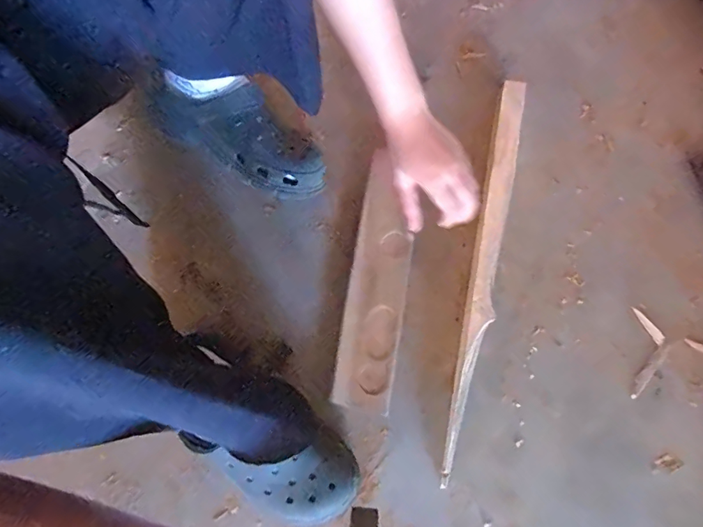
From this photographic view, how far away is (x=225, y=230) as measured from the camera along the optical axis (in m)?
0.55

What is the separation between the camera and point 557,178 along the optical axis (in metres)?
0.57

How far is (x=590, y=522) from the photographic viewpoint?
444 millimetres

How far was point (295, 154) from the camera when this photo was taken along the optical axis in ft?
1.70

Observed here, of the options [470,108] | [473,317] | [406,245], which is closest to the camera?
[473,317]

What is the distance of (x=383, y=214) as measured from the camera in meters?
0.55

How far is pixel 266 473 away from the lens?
1.442 feet

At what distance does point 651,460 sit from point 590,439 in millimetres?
69

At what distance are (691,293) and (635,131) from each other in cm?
23.7

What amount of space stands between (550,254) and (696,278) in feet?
0.59

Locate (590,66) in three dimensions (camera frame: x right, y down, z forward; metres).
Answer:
(0.367, -0.302, 0.635)

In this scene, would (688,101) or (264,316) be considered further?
(688,101)

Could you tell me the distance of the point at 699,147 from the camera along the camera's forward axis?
1.790 feet

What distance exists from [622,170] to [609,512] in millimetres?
423

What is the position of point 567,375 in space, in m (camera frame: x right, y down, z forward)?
(0.254, 0.132, 0.490)

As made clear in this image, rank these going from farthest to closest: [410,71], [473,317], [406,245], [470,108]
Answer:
[470,108], [406,245], [473,317], [410,71]

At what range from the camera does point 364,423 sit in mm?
486

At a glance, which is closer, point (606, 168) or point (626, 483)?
point (626, 483)

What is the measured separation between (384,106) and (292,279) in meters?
0.24

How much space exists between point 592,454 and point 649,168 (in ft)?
1.25

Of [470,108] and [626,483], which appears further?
[470,108]

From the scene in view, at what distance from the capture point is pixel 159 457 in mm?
506

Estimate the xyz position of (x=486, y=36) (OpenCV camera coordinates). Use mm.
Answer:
(207, -350, 648)
